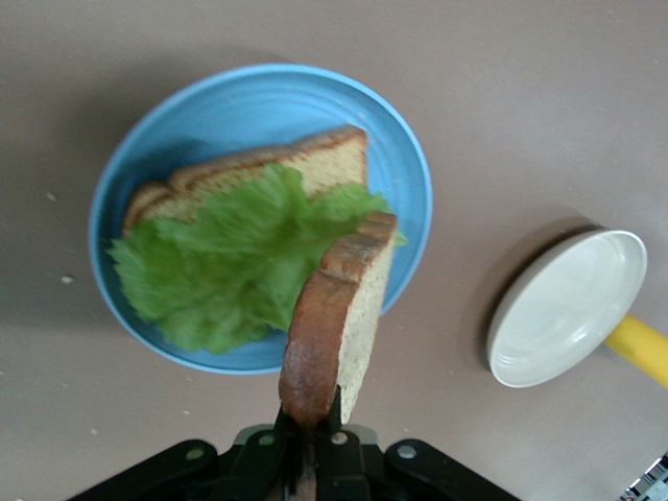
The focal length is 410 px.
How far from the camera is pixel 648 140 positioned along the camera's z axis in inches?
14.34

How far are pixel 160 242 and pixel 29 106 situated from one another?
8.1cm

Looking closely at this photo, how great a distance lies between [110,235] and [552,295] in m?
0.412

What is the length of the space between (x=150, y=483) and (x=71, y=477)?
27.6 centimetres

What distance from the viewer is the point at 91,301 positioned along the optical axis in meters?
0.237

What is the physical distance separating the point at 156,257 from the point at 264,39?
0.122m

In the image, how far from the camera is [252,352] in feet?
0.907

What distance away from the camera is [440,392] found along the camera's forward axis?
0.446 meters

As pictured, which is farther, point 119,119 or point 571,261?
point 571,261

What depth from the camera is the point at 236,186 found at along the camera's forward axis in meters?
0.211

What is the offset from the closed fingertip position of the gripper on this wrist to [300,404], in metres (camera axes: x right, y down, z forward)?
(-0.002, -0.014, -0.034)

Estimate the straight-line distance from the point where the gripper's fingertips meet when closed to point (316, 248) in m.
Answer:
0.085

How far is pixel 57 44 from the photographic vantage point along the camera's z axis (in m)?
0.173

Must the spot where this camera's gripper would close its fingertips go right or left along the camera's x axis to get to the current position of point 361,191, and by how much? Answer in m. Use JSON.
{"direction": "right", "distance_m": 0.025}

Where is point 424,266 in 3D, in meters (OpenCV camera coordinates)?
(0.072, 0.010, 0.334)

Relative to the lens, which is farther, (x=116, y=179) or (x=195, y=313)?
(x=195, y=313)

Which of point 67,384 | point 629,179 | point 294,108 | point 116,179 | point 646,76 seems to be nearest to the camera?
point 116,179

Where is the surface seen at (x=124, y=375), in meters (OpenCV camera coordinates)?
(-0.144, 0.081, 0.272)

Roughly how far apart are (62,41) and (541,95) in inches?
11.51

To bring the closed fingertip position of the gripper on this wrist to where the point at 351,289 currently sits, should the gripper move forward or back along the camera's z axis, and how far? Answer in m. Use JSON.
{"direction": "back", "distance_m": 0.024}

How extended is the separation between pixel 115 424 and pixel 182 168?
0.201 meters

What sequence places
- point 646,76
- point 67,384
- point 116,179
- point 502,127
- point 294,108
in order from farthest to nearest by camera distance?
point 646,76
point 502,127
point 67,384
point 294,108
point 116,179

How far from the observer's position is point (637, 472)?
1.038 meters

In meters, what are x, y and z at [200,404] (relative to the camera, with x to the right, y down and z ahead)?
(-0.106, 0.116, 0.312)

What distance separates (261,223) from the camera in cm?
21.2

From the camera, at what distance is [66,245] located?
0.711 feet
